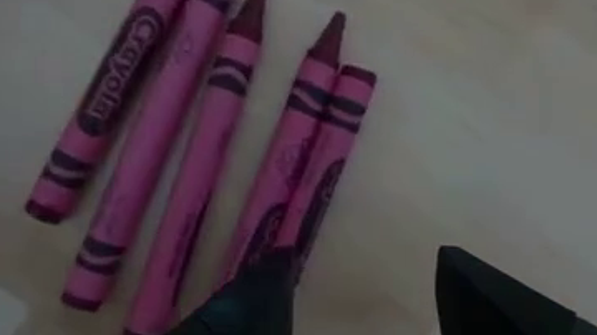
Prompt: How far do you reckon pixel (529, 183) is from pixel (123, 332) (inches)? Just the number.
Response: 3.9

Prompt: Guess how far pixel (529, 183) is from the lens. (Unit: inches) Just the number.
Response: 4.9

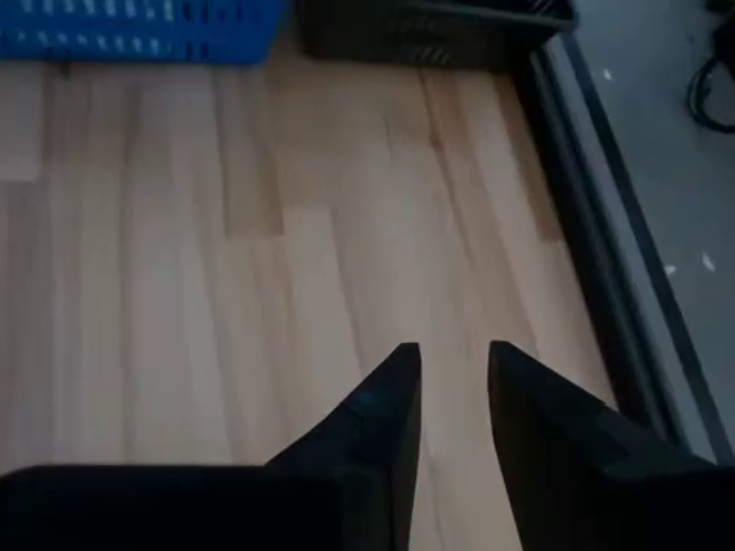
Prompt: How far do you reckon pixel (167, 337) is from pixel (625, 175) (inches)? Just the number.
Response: 64.4

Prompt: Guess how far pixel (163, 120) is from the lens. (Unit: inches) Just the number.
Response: 9.4

